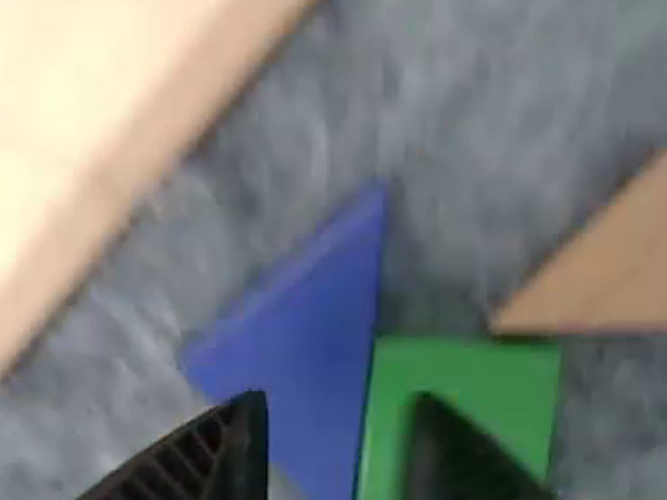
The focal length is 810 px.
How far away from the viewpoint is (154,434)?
15.4 centimetres

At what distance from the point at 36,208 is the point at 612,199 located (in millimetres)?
103

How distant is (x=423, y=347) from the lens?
0.147 m

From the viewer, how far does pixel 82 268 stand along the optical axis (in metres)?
0.137

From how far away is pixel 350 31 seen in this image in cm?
14.0

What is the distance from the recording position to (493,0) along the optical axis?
14.1 cm

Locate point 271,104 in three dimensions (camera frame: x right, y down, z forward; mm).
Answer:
(-11, -25, 142)

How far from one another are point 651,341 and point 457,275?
0.040 metres

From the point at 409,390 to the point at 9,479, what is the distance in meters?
0.079

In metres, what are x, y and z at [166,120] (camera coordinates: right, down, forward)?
(-0.027, -0.021, 0.133)

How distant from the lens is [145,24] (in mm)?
136

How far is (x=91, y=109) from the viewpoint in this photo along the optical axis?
0.452 feet

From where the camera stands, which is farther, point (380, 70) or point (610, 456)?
point (610, 456)

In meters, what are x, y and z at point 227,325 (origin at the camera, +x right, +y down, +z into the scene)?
(-0.019, 0.014, 0.144)

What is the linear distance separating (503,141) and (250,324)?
2.19 inches

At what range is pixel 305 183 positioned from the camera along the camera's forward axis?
145mm

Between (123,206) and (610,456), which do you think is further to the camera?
(610,456)

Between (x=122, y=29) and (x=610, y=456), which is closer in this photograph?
(x=122, y=29)

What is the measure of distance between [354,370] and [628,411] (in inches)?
2.21

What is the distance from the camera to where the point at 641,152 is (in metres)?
0.149

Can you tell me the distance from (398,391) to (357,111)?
0.051 meters
